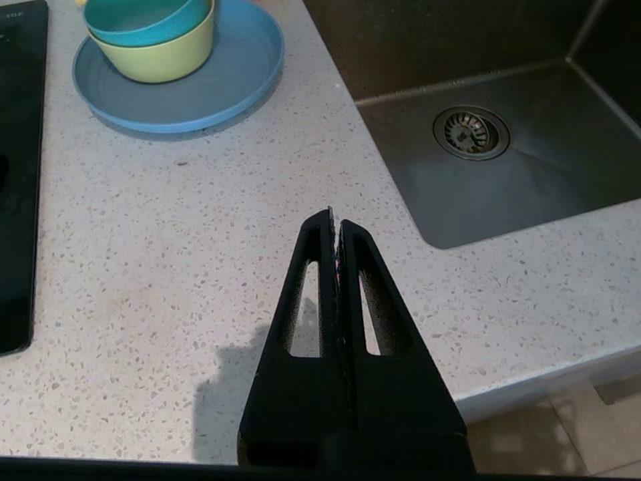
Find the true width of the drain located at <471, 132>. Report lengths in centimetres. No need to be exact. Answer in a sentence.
For the drain located at <471, 132>, the width is 12cm.
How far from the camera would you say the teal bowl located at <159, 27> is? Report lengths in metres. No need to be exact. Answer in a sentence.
In camera coordinates, the teal bowl located at <159, 27> has a depth of 0.37m.
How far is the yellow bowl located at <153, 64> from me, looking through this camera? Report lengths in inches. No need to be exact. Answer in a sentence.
Seen from the camera, the yellow bowl located at <153, 64> lies at a depth of 16in.
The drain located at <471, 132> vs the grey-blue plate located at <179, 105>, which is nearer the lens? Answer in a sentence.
For the drain located at <471, 132> versus the grey-blue plate located at <179, 105>, closer to the camera is the grey-blue plate.
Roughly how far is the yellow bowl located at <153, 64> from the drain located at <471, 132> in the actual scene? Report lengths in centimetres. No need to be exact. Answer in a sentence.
The distance separating the yellow bowl located at <153, 64> and the drain located at <471, 132> is roughly 51cm.
